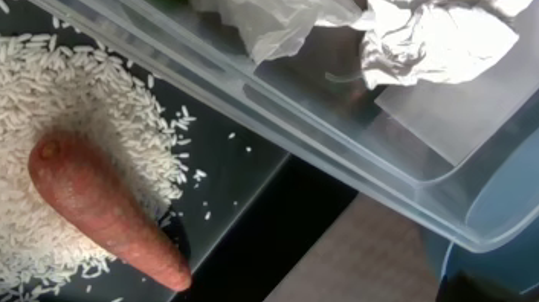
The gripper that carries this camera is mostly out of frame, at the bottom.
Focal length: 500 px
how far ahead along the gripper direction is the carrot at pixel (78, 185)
8.2 centimetres
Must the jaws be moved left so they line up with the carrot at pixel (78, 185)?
Yes
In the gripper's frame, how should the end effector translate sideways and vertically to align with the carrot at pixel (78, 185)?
Left by 4.6 centimetres, then down by 2.8 centimetres
